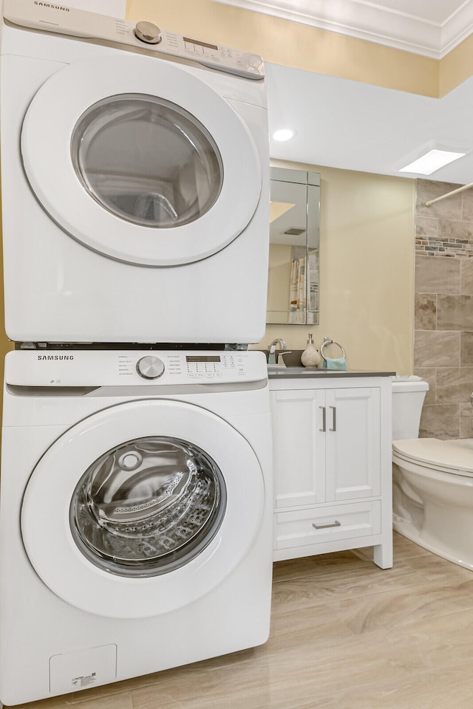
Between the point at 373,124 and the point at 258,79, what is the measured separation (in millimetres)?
1243

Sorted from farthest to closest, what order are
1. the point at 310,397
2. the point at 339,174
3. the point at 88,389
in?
1. the point at 339,174
2. the point at 310,397
3. the point at 88,389

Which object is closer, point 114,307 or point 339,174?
point 114,307

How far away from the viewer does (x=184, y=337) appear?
120 centimetres

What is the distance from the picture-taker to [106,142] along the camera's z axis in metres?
1.15

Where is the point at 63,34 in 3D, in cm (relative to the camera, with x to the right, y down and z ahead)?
(-42, -78, 110)

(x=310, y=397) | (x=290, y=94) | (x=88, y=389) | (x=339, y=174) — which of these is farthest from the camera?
(x=339, y=174)

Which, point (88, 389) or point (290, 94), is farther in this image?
point (290, 94)

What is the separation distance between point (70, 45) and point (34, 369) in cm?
79

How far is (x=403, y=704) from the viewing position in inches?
43.9

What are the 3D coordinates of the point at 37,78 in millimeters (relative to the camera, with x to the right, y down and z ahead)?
(-470, -652, 1064)

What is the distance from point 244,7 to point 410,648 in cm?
240

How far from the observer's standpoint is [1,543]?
1.02 meters

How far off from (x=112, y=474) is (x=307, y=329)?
171 cm

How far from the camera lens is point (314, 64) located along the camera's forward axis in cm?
191

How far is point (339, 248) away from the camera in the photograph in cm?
269

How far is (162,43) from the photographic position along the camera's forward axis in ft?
3.95

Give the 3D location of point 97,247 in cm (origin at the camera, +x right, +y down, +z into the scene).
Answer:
(-34, -26, 109)

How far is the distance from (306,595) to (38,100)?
1722 millimetres

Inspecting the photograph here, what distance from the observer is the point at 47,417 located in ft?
3.41

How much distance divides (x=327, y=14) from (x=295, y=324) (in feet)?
4.73

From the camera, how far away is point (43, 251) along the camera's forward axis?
1064 mm
